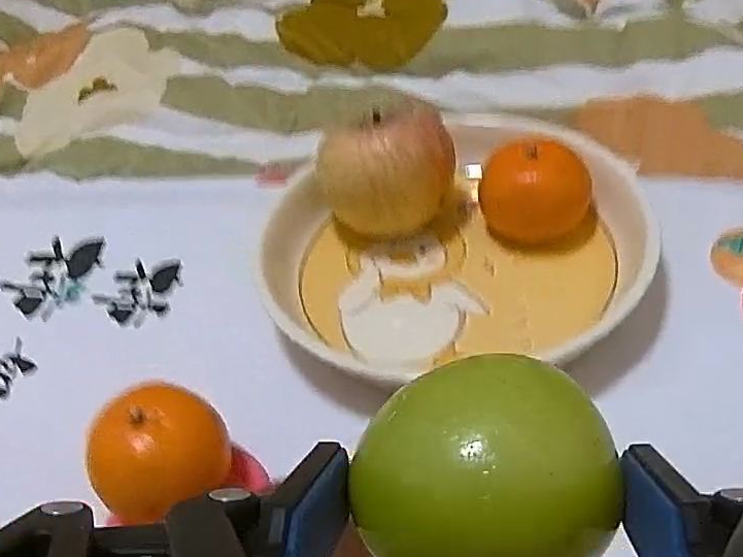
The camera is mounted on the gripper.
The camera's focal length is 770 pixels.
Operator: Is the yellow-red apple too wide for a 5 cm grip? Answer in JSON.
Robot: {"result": true}
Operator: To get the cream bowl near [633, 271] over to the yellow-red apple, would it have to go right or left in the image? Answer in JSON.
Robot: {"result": "left"}
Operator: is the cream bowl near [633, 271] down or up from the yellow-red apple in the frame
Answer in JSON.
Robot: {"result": "down"}
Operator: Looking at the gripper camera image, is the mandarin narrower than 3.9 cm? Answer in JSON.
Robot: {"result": false}
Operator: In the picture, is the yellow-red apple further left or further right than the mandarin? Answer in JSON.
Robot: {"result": "left"}
